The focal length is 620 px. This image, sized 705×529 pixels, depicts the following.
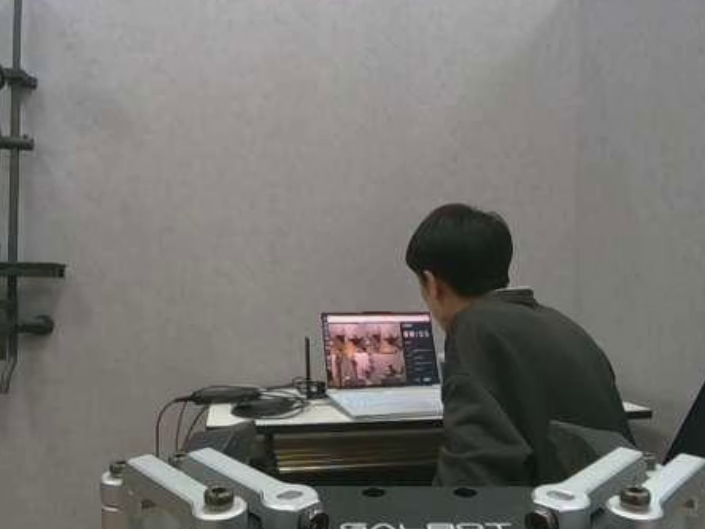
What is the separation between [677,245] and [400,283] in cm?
85.5

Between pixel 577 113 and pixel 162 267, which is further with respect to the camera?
pixel 577 113

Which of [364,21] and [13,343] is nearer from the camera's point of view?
[13,343]

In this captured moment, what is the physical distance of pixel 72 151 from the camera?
193.3 cm

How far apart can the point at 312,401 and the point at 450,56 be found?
127.0 centimetres

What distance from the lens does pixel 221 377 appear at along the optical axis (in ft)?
6.531

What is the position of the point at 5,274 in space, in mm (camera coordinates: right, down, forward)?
(-964, 28, 1758)

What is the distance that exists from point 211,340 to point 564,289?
4.088ft

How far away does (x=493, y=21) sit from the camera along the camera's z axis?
86.95 inches

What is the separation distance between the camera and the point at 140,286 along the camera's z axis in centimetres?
195.4

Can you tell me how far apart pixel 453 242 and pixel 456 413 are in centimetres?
35.8

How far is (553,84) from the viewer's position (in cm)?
224.5

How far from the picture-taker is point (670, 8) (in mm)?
1774

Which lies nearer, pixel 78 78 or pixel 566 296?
pixel 78 78

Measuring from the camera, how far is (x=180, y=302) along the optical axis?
1.976m

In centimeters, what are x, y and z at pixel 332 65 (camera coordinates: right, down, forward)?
(-6.3, -65.9, 209.5)

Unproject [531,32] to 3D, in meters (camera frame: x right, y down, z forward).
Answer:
(0.643, -0.831, 2.236)

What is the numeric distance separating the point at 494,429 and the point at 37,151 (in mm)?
1628

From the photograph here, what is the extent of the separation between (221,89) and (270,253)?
1.786 ft

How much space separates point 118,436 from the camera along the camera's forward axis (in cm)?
192.5

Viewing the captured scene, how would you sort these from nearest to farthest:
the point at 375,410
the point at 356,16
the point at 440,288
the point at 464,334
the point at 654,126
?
1. the point at 464,334
2. the point at 440,288
3. the point at 375,410
4. the point at 654,126
5. the point at 356,16

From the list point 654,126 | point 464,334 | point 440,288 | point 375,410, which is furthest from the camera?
point 654,126

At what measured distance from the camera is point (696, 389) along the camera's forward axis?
1607 mm
